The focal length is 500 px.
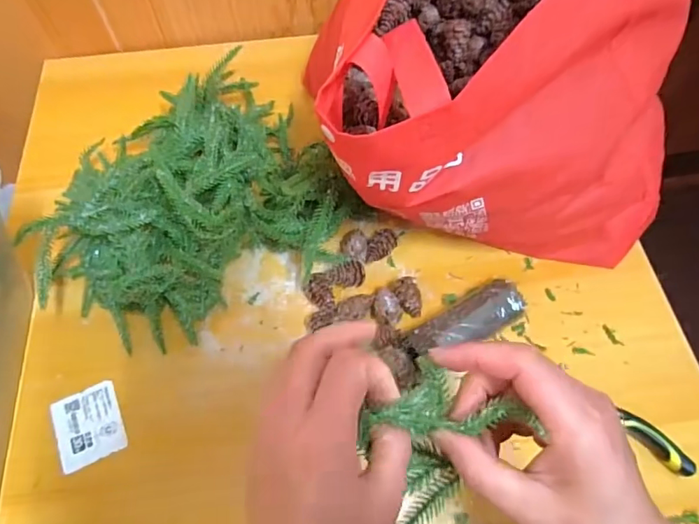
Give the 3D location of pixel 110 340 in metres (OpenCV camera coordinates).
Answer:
(-0.203, 0.067, 0.420)

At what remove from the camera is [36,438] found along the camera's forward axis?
384 mm

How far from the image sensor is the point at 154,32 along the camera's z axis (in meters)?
0.605

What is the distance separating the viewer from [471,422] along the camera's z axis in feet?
0.758

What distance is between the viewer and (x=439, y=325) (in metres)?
0.403

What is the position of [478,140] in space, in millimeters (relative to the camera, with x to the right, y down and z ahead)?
(87, -82, 340)

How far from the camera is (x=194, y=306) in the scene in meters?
0.417

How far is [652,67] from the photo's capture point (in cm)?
38.3

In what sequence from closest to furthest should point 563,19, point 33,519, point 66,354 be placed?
point 563,19
point 33,519
point 66,354

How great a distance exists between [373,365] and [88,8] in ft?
1.881

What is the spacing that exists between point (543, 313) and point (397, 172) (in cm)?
20.8

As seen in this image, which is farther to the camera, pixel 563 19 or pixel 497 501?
pixel 563 19

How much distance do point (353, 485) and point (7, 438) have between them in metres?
0.323

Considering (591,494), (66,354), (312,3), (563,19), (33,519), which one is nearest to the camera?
(591,494)

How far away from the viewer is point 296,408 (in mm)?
213

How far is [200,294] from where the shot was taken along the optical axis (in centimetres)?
41.9

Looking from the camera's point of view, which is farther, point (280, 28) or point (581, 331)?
point (280, 28)

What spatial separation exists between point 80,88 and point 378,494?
63.9 cm

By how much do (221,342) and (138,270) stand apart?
91mm

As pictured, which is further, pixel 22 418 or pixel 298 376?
pixel 22 418

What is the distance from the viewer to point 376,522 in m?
0.210

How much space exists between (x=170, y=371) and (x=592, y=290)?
37.4 centimetres

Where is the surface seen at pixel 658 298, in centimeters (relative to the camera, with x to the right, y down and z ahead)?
(27.6, 3.3, 44.6)
